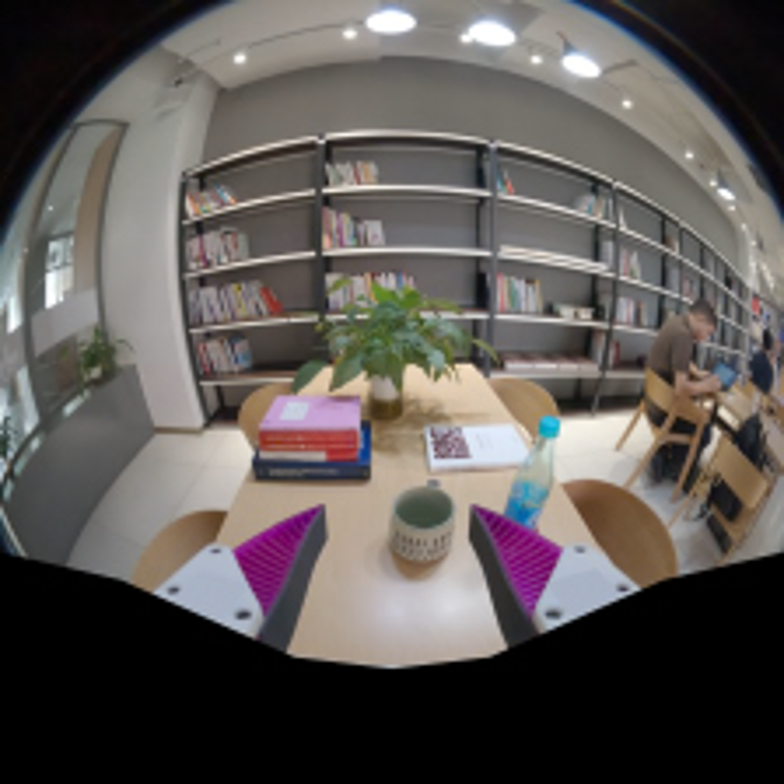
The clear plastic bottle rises 8.8 inches from the tabletop.
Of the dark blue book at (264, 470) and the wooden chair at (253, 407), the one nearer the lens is the dark blue book.
